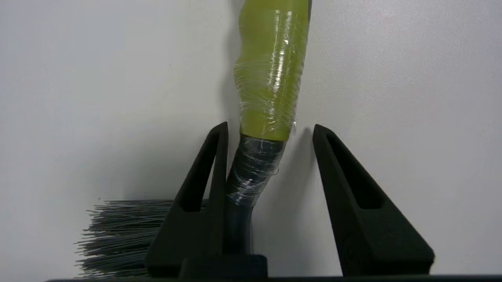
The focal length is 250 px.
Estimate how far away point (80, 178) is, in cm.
14.8
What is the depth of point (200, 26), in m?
0.13
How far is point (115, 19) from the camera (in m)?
0.13
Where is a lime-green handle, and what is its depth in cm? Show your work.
Location: (272, 18)
Edges: (235, 64), (301, 71)
Size in pixels = √((301 − 235)² + (71 − 64)²) = 66 px
Physical size ≈ 2.8 cm
Distance from the camera = focal length × physical size ÷ size in pixels = 250 × 2.8 ÷ 66 = 10.6 cm
